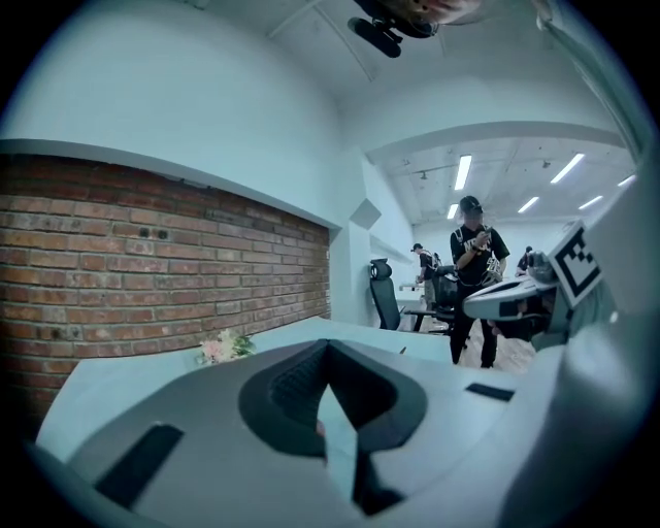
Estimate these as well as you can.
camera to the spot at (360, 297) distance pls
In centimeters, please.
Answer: 123.3 centimeters.
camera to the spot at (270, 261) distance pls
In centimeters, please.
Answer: 80.9 centimeters.
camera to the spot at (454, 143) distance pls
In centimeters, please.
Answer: 91.9 centimeters.
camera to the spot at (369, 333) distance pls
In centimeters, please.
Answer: 72.0 centimeters.
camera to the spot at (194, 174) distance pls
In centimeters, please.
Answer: 42.1 centimeters.
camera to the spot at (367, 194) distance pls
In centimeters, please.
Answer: 110.6 centimeters.
